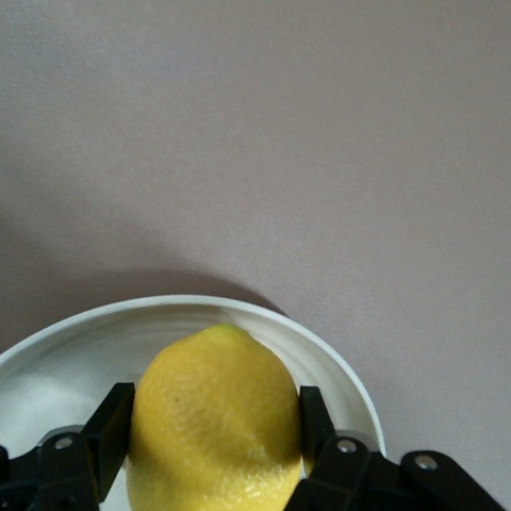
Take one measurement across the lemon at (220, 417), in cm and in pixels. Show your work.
Physical span ≈ 5.4 cm
Edges: (132, 417), (298, 417)
Apparent span = 298 - 132 = 166 px
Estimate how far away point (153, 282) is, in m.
0.17
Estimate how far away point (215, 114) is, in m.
0.17
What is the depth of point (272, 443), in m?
0.12
